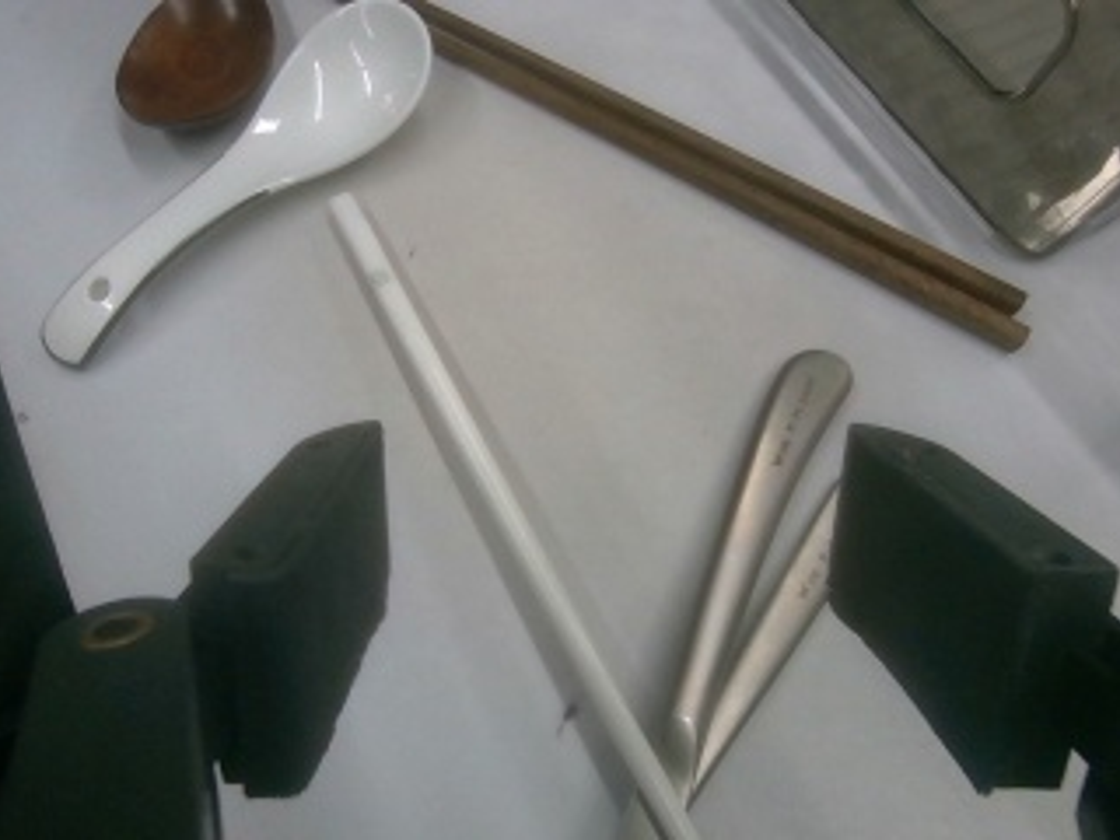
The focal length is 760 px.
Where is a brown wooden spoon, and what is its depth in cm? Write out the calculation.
Pixel: (194, 64)
Opposite edges: (120, 63), (267, 63)
Size in pixels = 267 − 120 = 147 px
Actual size ≈ 3.9 cm
Depth = focal length × actual size / size in pixels = 760 × 3.9 / 147 = 20.2 cm
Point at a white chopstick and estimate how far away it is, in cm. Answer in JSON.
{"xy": [453, 425], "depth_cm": 19.5}
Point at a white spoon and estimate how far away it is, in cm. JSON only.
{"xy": [337, 103], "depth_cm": 21.6}
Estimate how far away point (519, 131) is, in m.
0.23
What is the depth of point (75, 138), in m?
0.22
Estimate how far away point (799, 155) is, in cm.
23.4
